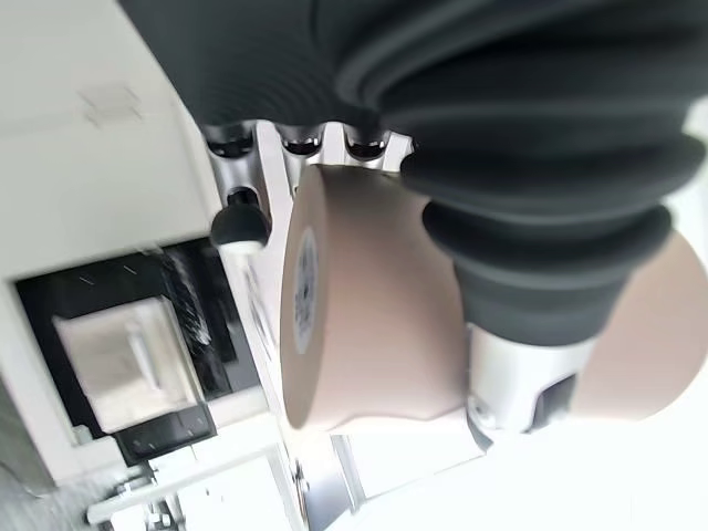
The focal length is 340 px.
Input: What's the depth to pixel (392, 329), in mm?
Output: 90
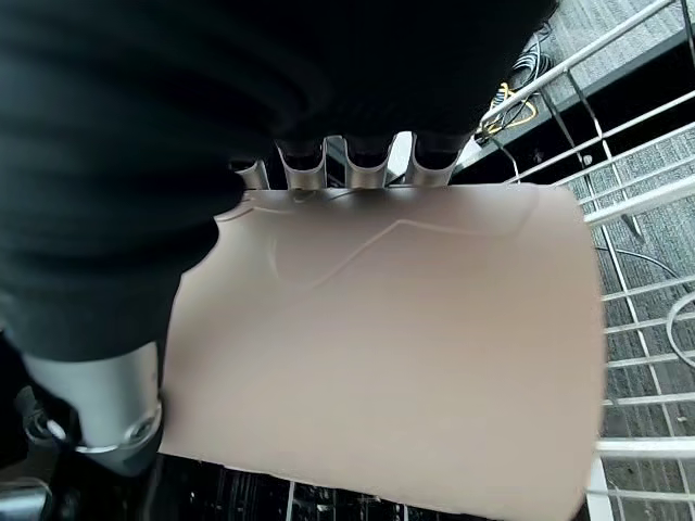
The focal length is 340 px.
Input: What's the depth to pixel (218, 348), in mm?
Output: 99
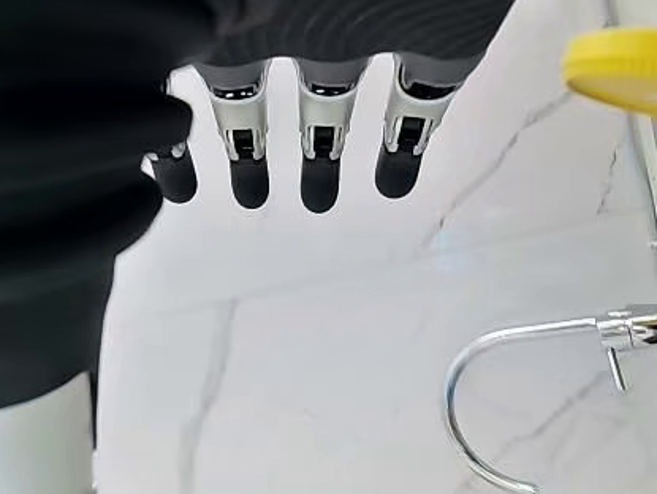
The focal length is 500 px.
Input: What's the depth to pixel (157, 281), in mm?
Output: 1000
